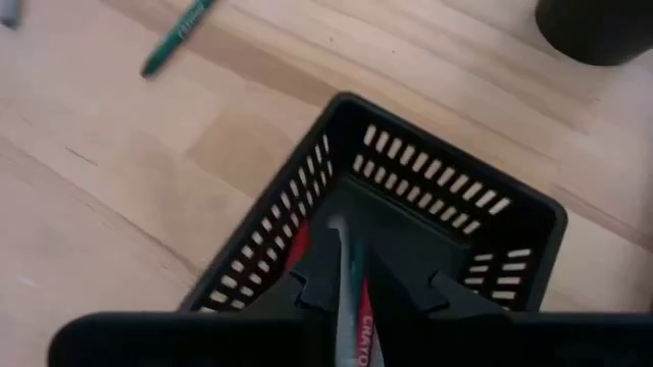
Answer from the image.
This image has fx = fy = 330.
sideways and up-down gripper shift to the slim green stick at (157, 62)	left: 12.2cm and up: 5.6cm
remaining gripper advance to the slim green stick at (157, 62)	14.0cm
